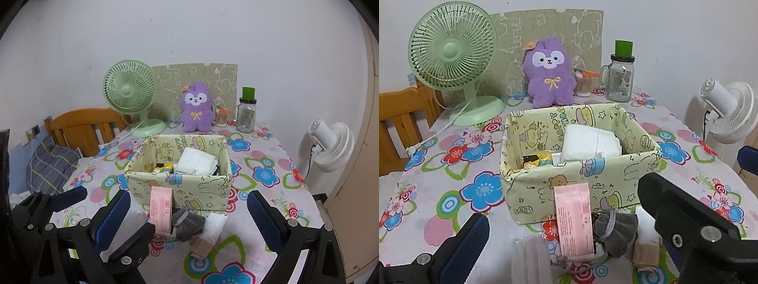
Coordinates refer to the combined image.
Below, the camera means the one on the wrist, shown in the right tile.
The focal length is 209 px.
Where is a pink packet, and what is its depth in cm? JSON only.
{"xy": [573, 217], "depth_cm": 22.6}
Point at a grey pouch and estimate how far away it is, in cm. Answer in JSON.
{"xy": [616, 234], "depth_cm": 22.5}
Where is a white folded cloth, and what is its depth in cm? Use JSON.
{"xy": [592, 143], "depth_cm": 30.9}
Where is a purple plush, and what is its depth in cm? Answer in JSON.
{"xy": [550, 75], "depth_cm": 53.4}
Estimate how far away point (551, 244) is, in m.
0.25
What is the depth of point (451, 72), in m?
0.38
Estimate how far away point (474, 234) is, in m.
0.09
